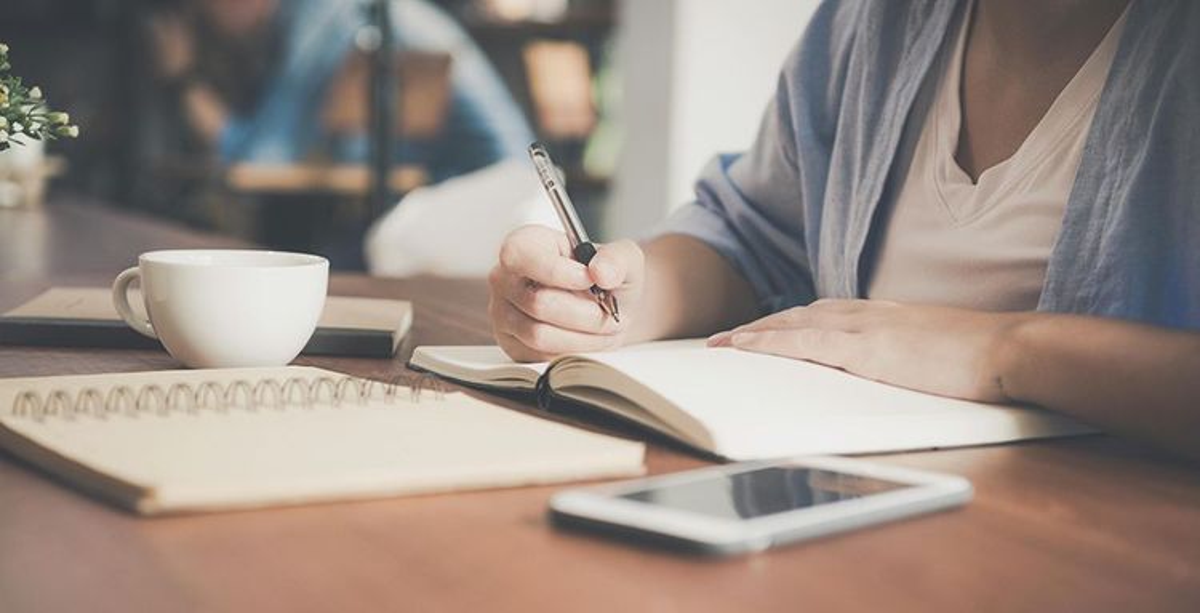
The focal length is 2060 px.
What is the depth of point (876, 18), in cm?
120.6
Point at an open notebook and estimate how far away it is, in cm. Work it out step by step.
Pixel: (752, 402)
Edge pixels: (412, 359), (1088, 431)
Span in pixels = √((1088 − 412)² + (431 − 359)²) = 680 px
Physical span ≈ 28.0 cm
Depth = focal length × physical span ÷ span in pixels = 2060 × 28.0 ÷ 680 = 84.8 cm
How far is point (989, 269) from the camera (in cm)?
111.2
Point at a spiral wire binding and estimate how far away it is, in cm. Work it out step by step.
Pixel: (224, 396)
Edge pixels: (10, 408), (442, 386)
Span in pixels = √((442 − 10)² + (408 − 386)²) = 433 px
Physical span ≈ 17.2 cm
Depth = focal length × physical span ÷ span in pixels = 2060 × 17.2 ÷ 433 = 81.8 cm
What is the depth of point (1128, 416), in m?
0.841
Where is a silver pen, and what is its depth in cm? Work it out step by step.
Pixel: (570, 223)
Edge pixels: (535, 143), (616, 320)
Span in pixels = √((616 − 535)² + (320 − 143)²) = 195 px
Physical span ≈ 9.6 cm
Depth = focal length × physical span ÷ span in pixels = 2060 × 9.6 ÷ 195 = 101.4 cm
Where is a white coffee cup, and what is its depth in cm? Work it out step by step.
Pixel: (226, 304)
Edge pixels: (112, 301), (324, 306)
Span in pixels = √((324 − 112)² + (306 − 301)²) = 212 px
Physical span ≈ 9.5 cm
Depth = focal length × physical span ÷ span in pixels = 2060 × 9.5 ÷ 212 = 92.3 cm
